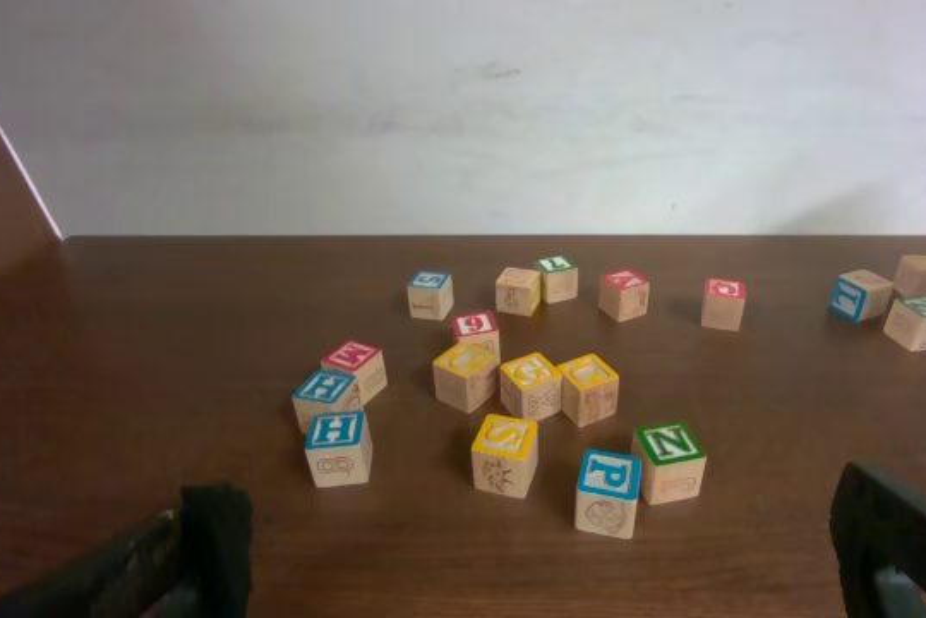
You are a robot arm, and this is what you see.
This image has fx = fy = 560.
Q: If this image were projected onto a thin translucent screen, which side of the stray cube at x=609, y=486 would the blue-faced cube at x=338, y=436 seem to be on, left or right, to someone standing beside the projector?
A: left
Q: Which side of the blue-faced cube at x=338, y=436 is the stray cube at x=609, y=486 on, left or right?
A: right
